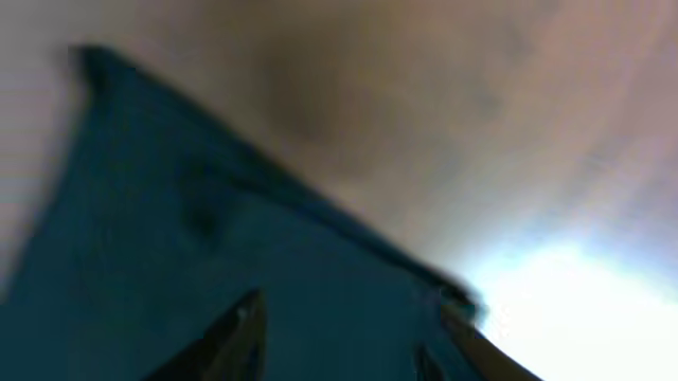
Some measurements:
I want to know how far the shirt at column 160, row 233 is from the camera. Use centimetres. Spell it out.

Twenty-one centimetres.

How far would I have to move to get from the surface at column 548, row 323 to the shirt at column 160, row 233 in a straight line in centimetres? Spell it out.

Twenty-two centimetres.

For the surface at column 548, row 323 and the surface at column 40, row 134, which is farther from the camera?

The surface at column 40, row 134.

